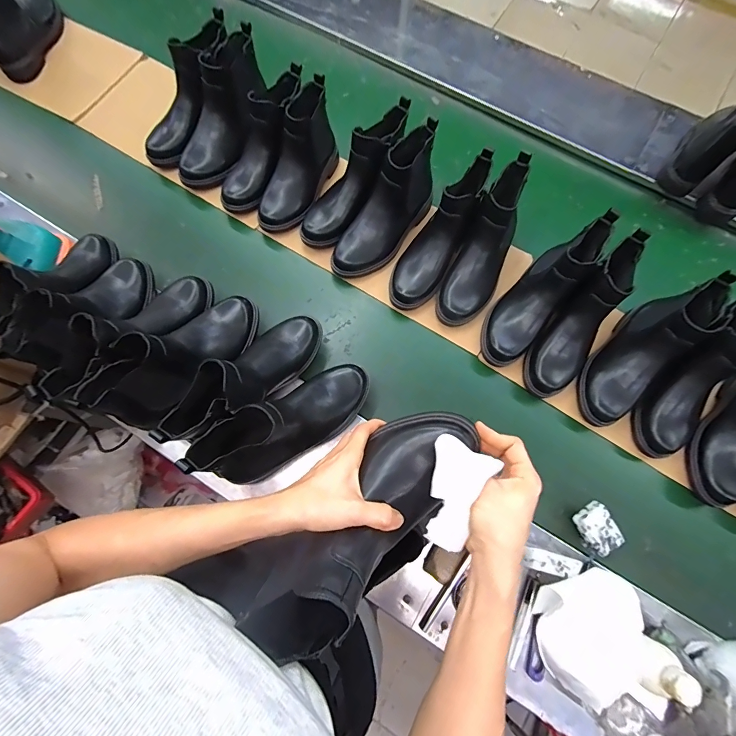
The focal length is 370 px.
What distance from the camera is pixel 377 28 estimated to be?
3.084 ft

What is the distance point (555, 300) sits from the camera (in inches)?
25.54

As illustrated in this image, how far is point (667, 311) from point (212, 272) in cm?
87.2

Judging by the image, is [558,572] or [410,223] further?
[410,223]

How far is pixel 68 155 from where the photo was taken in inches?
34.27

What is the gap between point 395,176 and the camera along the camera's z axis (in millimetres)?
664

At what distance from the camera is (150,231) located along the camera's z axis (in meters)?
0.83

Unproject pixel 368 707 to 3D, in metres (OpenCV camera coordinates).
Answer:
(0.001, 0.416, 0.457)

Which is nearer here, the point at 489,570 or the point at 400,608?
the point at 489,570

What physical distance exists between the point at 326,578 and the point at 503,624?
0.15 metres

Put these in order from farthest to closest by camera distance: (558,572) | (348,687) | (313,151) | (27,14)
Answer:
(27,14), (313,151), (558,572), (348,687)

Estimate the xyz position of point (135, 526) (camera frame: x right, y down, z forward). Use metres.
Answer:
(-0.203, 0.138, 0.325)

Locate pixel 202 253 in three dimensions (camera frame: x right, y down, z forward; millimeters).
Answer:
(-367, -254, 826)

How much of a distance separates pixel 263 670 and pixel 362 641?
27.4 centimetres

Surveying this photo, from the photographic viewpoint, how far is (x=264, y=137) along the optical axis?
73.4cm

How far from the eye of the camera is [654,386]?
63.9cm

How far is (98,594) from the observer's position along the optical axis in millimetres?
225

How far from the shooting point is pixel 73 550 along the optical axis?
30.4 centimetres

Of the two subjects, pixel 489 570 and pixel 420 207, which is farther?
pixel 420 207

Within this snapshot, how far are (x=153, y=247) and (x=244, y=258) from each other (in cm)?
20.6

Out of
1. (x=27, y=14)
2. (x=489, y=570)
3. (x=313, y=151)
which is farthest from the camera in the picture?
(x=27, y=14)

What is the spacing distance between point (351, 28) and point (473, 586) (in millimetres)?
1237

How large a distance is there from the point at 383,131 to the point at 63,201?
0.72 m
